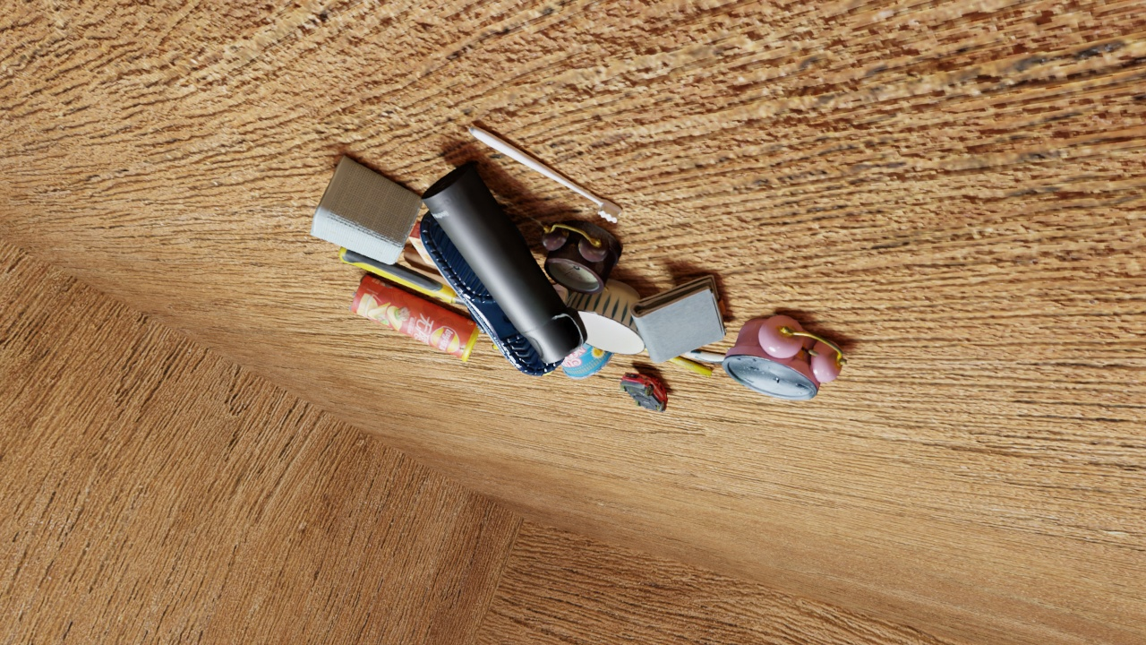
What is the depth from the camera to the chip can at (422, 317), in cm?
138.6
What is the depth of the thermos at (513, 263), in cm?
92.8
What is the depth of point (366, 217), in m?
0.986
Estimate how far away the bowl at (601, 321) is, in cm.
104.9
